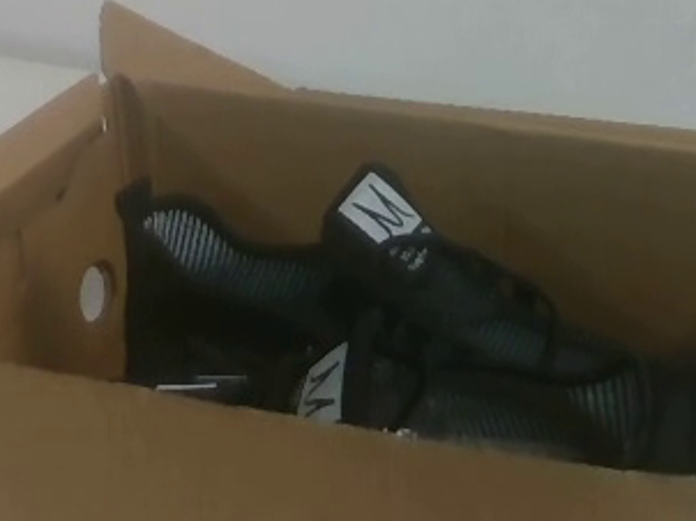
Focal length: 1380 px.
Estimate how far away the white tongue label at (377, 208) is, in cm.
52.0
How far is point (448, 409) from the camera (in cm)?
52.3
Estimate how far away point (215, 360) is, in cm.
54.5
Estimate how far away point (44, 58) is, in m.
0.99
